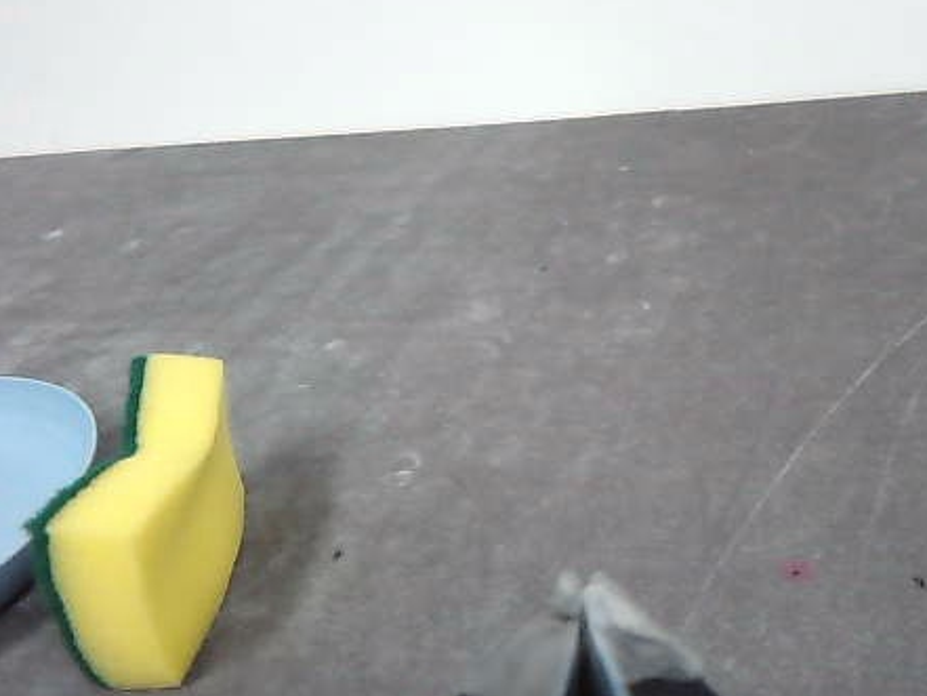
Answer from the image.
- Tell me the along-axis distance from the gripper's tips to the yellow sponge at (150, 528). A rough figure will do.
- 12cm
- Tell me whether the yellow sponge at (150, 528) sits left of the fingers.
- Yes
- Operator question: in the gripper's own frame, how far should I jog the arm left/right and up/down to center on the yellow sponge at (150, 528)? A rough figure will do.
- Left 12cm, then down 5cm
